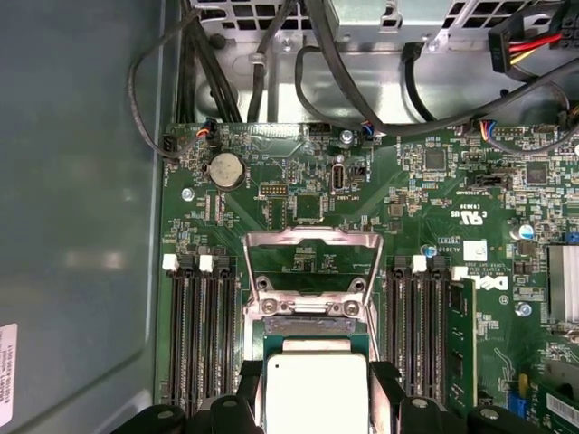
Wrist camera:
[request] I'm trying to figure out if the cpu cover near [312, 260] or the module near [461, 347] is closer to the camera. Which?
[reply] module
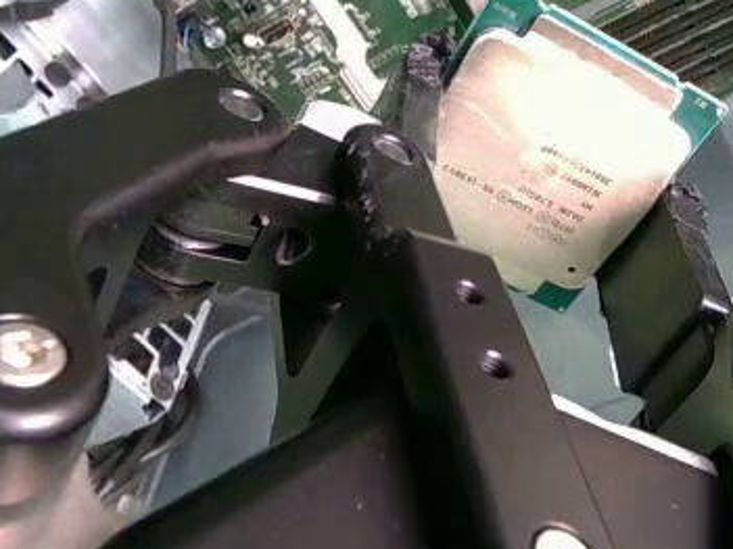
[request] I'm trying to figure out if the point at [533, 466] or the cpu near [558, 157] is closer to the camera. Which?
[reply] point at [533, 466]
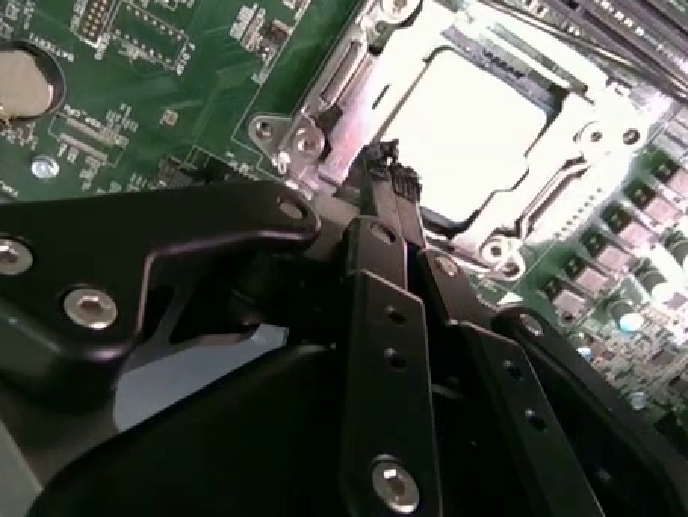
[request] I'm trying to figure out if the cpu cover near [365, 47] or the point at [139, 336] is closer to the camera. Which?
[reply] point at [139, 336]
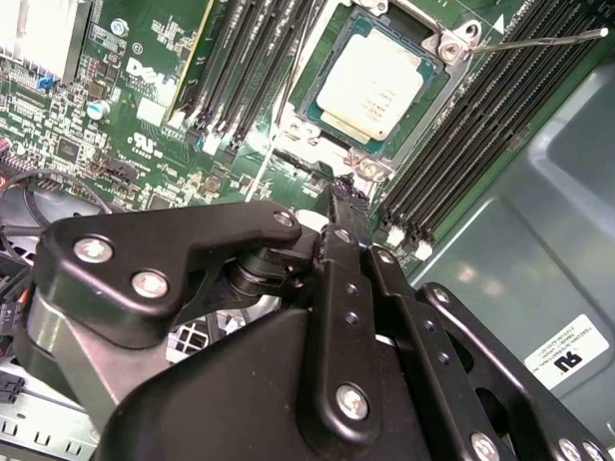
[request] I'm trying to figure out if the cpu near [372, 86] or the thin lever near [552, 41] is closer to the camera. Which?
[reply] thin lever
